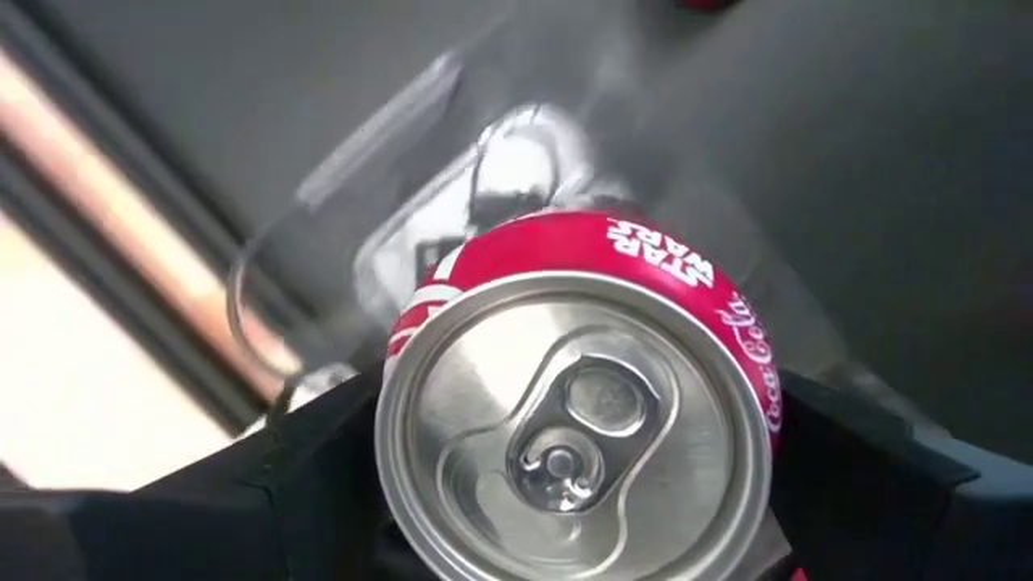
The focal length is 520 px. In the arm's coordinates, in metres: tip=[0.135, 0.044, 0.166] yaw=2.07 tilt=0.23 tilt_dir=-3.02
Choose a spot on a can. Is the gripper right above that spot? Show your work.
Can: at (578, 409)
Spot straight below the gripper: (569, 389)
Offset right in the image ≈ -0.006 m
Offset up in the image ≈ 0.011 m (measured in the arm's xy plane; from this camera angle, the point appears below the landing spot)
Image right, in the arm's axes = (cos(yaw), sin(yaw)) = (cos(2.07), sin(2.07)) = (-0.479, 0.878)
Image up, in the arm's axes = (-sin(yaw), cos(yaw)) = (-0.878, -0.479)
Move = offset right × image right + offset up × image up = -0.006 × (-0.479, 0.878) + 0.011 × (-0.878, -0.479) = (-0.007, -0.011) m
Target = tip + move = (0.135, 0.044) + (-0.007, -0.011) = (0.128, 0.033) m
Distance to move = √((-0.007)² + (-0.011)²) = 0.013 m
Lined up (within 0.02 m)? 0.013 < 0.02, so yes
